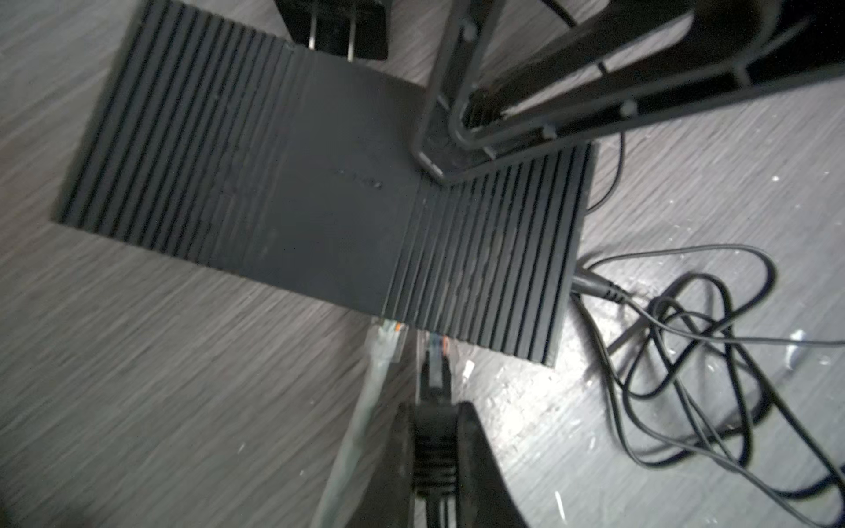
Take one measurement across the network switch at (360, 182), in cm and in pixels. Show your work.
Physical span ≈ 14.5 cm
Opposite edges: (96, 105), (577, 246)
Apparent span = sqrt((577 - 96)^2 + (246 - 105)^2) = 501 px
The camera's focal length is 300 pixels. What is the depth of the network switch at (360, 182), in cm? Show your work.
Depth = focal length * physical span / apparent span = 300 * 14.5 / 501 = 8.7 cm
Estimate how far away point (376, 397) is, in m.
0.098
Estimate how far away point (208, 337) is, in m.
0.103
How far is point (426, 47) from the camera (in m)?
0.118
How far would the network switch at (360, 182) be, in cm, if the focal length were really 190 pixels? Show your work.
Depth = focal length * physical span / apparent span = 190 * 14.5 / 501 = 5.5 cm
